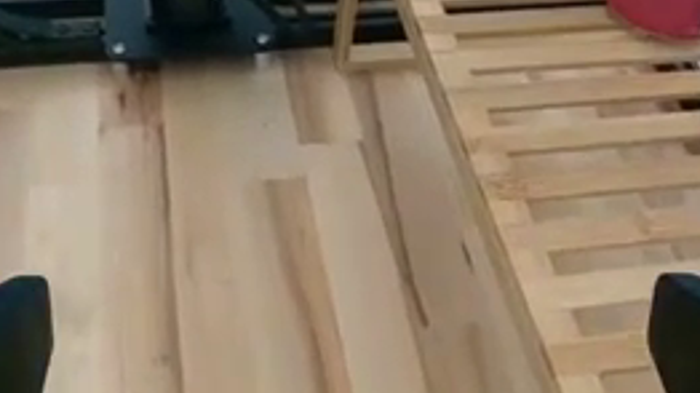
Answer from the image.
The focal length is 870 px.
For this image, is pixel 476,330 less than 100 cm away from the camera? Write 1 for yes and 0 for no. 1
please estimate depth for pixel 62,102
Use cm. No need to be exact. 61 cm
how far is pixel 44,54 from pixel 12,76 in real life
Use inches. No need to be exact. 1 in
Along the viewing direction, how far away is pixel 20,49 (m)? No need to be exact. 0.62 m
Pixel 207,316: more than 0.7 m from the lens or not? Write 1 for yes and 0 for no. 0
